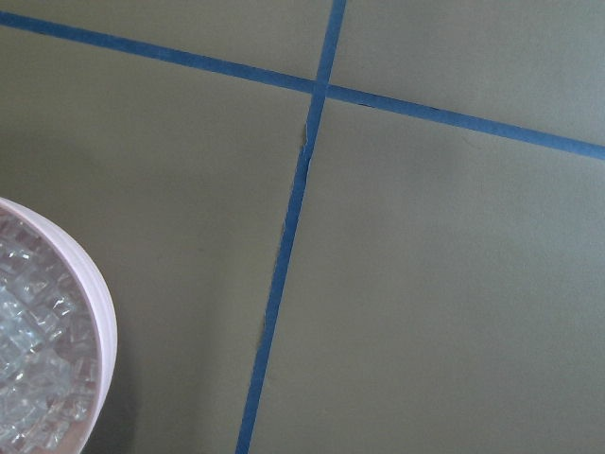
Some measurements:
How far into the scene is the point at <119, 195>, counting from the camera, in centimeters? 33.3 cm
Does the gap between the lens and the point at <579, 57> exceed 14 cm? Yes
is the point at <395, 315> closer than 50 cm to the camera Yes
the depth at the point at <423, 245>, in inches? 13.5 in
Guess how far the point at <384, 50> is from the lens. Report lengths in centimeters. 33.4 cm
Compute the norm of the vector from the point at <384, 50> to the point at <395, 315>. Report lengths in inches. 8.1 in
